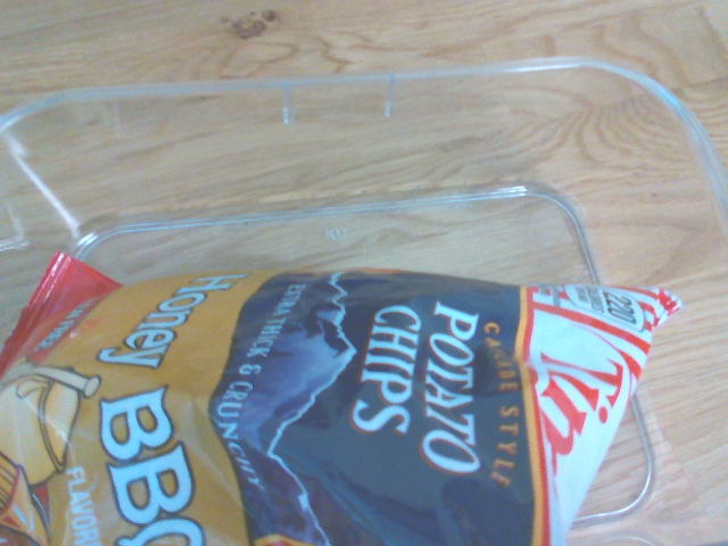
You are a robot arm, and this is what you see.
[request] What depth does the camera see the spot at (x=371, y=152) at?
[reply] Roughly 0.338 meters.
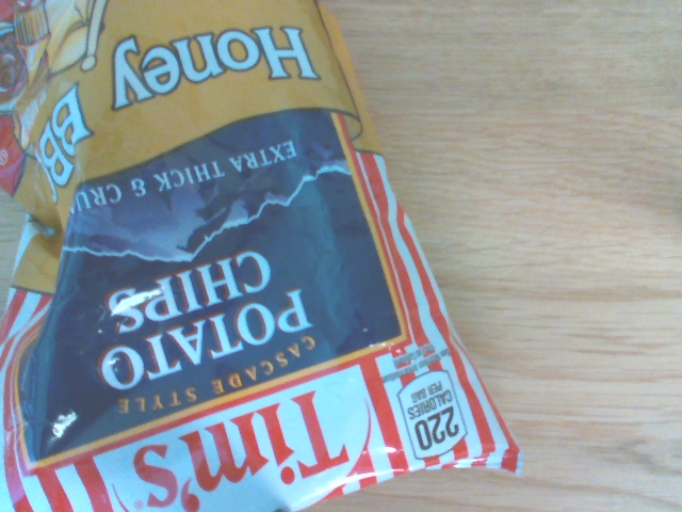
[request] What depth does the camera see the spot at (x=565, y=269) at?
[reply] Roughly 0.200 meters.
